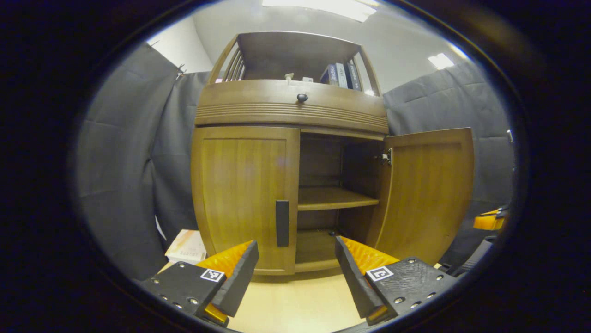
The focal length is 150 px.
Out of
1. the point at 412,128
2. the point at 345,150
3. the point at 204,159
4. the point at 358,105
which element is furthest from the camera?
the point at 412,128

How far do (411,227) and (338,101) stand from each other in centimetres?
47.9

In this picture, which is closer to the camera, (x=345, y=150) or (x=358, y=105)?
(x=358, y=105)

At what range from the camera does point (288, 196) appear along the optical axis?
15.48 inches

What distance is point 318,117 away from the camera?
0.394m

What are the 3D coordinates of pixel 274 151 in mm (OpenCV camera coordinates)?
(-55, -47, 383)

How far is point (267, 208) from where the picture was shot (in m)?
0.387

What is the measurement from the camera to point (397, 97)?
101.4 centimetres

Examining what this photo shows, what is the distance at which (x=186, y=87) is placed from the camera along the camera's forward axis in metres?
0.808

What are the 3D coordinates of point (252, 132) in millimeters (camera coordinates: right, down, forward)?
(-114, -107, 368)

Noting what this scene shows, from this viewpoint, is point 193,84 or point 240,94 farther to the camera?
point 193,84

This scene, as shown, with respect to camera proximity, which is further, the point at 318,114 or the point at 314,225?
the point at 314,225

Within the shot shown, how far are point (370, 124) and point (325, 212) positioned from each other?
63.3 cm

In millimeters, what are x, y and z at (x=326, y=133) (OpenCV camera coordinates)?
(89, -113, 410)

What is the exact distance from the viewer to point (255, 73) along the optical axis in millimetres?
767

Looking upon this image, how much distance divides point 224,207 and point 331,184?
0.606 metres

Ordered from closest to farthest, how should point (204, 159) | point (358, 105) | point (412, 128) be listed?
point (204, 159) → point (358, 105) → point (412, 128)

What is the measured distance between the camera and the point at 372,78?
44.3cm

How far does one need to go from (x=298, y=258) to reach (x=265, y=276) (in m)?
0.186

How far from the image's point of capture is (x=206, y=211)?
1.166ft

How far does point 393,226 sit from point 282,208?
14.19 inches

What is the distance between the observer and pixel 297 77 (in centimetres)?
83.2

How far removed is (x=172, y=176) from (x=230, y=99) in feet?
2.680
